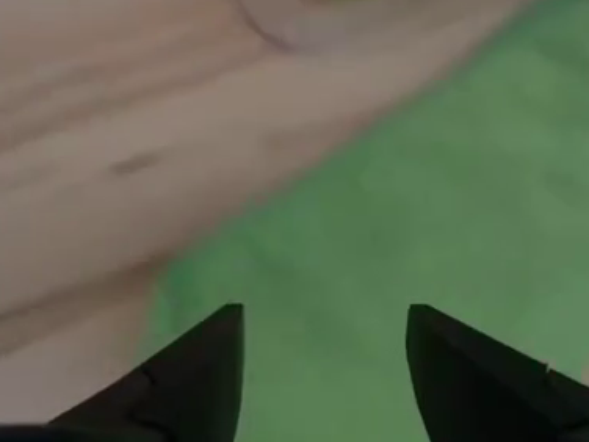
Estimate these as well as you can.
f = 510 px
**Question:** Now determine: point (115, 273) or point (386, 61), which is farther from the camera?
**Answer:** point (386, 61)

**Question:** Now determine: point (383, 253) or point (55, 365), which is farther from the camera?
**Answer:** point (383, 253)

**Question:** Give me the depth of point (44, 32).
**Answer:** 196 mm

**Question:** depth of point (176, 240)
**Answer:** 200 mm

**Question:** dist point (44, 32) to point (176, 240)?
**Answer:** 95 mm

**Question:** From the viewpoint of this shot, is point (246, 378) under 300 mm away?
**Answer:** yes

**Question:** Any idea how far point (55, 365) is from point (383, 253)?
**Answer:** 139 mm

